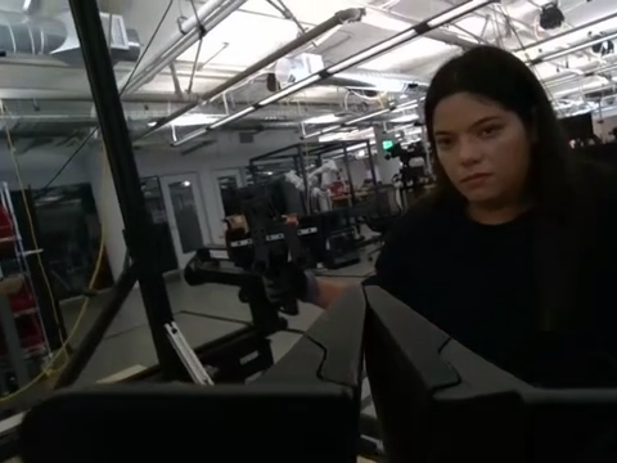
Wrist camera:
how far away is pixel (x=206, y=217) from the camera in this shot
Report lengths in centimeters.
505.5 centimeters
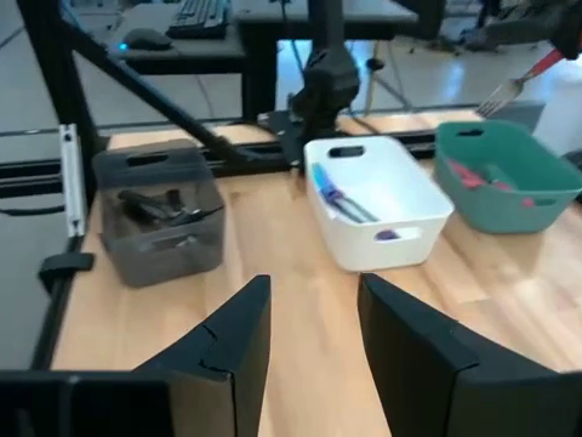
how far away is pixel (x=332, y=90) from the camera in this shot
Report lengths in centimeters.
56.7 centimeters
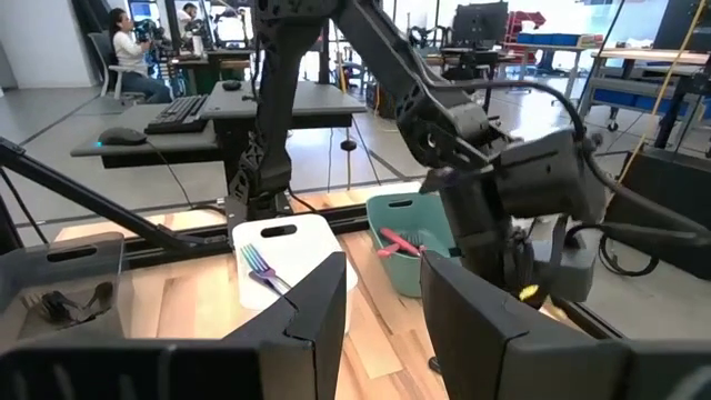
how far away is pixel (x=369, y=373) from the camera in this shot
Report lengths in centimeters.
40.6 centimeters
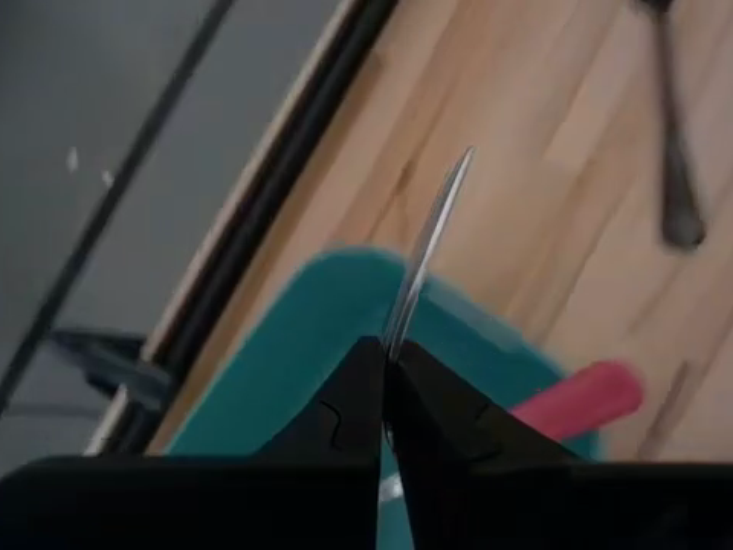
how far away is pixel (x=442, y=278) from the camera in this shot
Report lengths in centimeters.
28.7 centimeters
